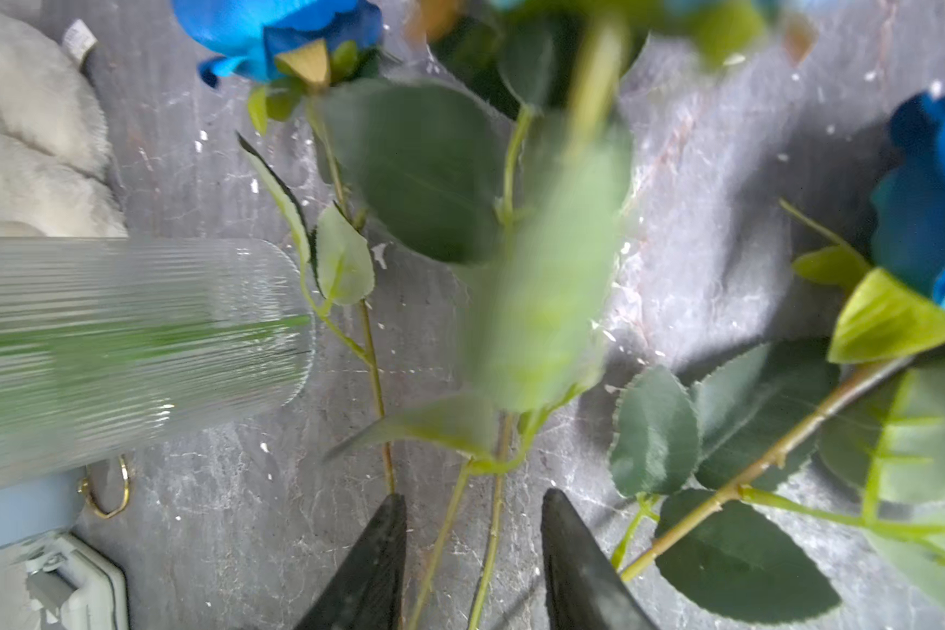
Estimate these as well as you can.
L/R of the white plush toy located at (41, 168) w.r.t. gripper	left
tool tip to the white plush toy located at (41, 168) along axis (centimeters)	17.3
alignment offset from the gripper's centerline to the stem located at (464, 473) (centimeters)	left 0.3, down 3.8
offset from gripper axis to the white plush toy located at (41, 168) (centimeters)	left 26.4, up 6.0
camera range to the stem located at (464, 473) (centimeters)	15.3
